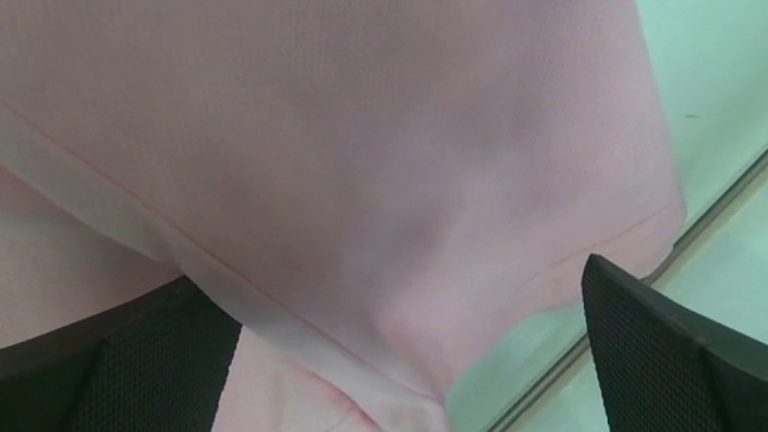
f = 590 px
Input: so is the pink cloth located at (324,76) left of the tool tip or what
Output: Yes
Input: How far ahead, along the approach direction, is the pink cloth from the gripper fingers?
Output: 0.8 inches
